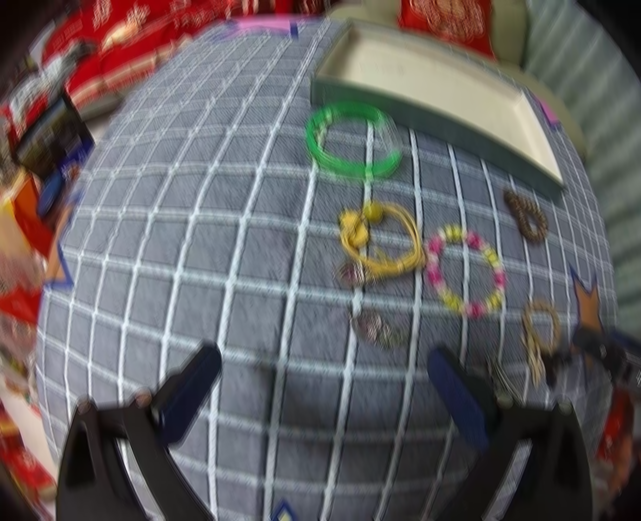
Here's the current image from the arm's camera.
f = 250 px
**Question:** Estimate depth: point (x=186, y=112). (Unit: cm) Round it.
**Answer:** 18 cm

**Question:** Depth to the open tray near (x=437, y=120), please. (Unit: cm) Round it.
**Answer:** 16 cm

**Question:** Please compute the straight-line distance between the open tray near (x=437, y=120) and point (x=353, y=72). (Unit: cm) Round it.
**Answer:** 12 cm

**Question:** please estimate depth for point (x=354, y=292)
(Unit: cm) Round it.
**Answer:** 15 cm

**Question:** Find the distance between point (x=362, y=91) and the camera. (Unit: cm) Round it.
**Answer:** 16 cm

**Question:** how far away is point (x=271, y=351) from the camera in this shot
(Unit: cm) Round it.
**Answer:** 14 cm

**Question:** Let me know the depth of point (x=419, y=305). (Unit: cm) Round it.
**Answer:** 15 cm

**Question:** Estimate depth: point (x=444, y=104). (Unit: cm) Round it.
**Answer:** 20 cm

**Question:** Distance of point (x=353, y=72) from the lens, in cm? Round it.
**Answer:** 20 cm

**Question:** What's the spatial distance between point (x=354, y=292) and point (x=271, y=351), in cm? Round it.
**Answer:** 6 cm

